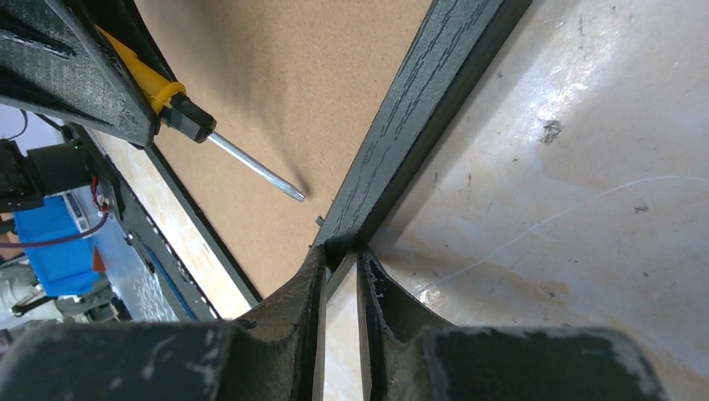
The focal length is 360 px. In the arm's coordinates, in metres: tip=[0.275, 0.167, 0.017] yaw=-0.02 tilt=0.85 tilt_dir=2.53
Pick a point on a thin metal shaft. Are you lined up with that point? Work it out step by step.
Thin metal shaft: pixel (287, 187)
Spot straight below the gripper: (345, 252)
Error right in the picture ≈ -0.030 m
Error up in the picture ≈ 0.021 m
Picture right, in the arm's axes = (cos(yaw), sin(yaw)) = (cos(-0.02), sin(-0.02)) = (1.000, -0.020)
Picture up, in the arm's axes = (-sin(yaw), cos(yaw)) = (0.020, 1.000)
Move = error right × picture right + error up × picture up = -0.030 × (1.000, -0.020) + 0.021 × (0.020, 1.000) = (-0.030, 0.022) m
Goal = tip + move = (0.275, 0.167) + (-0.030, 0.022) = (0.245, 0.189) m
Length of the move = √((-0.030)² + 0.022²) = 0.037 m
Lined up (within 0.02 m)? 0.037 ≥ 0.02, so no
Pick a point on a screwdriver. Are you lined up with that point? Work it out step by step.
Screwdriver: pixel (183, 116)
Spot straight below the gripper: (345, 252)
Error right in the picture ≈ -0.054 m
Error up in the picture ≈ 0.053 m
Picture right, in the arm's axes = (cos(yaw), sin(yaw)) = (cos(-0.02), sin(-0.02)) = (1.000, -0.020)
Picture up, in the arm's axes = (-sin(yaw), cos(yaw)) = (0.020, 1.000)
Move = error right × picture right + error up × picture up = -0.054 × (1.000, -0.020) + 0.053 × (0.020, 1.000) = (-0.053, 0.054) m
Goal = tip + move = (0.275, 0.167) + (-0.053, 0.054) = (0.222, 0.221) m
Length of the move = √((-0.053)² + 0.054²) = 0.076 m
Lined up (within 0.02 m)? 0.076 ≥ 0.02, so no
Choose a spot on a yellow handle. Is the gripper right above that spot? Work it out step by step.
Yellow handle: pixel (158, 88)
Spot straight below the gripper: (345, 252)
Error right in the picture ≈ -0.061 m
Error up in the picture ≈ 0.064 m
Picture right, in the arm's axes = (cos(yaw), sin(yaw)) = (cos(-0.02), sin(-0.02)) = (1.000, -0.020)
Picture up, in the arm's axes = (-sin(yaw), cos(yaw)) = (0.020, 1.000)
Move = error right × picture right + error up × picture up = -0.061 × (1.000, -0.020) + 0.064 × (0.020, 1.000) = (-0.060, 0.065) m
Goal = tip + move = (0.275, 0.167) + (-0.060, 0.065) = (0.215, 0.232) m
Length of the move = √((-0.060)² + 0.065²) = 0.088 m
Lined up (within 0.02 m)? 0.088 ≥ 0.02, so no
